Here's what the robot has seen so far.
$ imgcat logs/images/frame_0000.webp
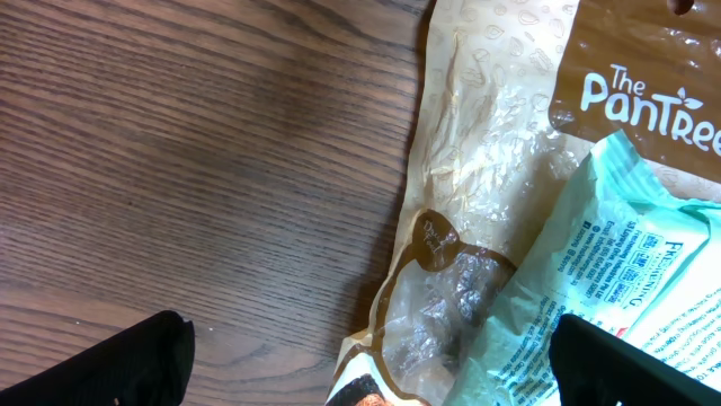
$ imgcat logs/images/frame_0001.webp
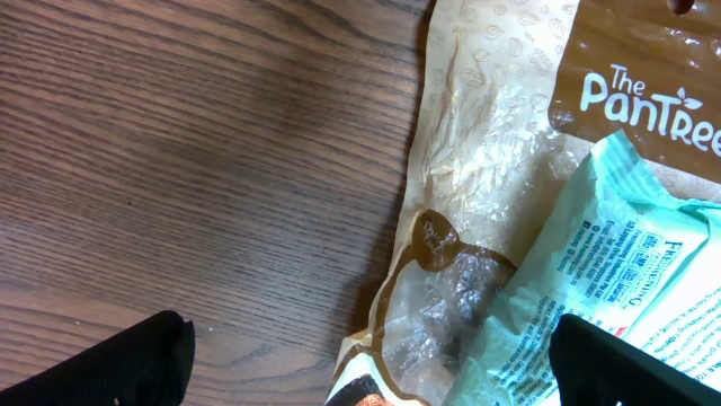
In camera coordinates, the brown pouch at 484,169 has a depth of 0.12 metres.
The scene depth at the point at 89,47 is 0.14 metres.
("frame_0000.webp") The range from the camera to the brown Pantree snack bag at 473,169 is 0.12 metres.
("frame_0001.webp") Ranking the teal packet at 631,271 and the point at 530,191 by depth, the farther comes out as the point at 530,191.
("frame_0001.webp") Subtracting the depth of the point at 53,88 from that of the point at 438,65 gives -0.02 metres.
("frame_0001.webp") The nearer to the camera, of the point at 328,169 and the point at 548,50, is the point at 548,50.
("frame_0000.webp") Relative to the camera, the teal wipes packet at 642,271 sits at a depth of 0.09 metres.
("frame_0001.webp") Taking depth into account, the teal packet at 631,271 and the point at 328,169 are 0.11 metres apart.
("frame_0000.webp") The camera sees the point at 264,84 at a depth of 0.14 metres.
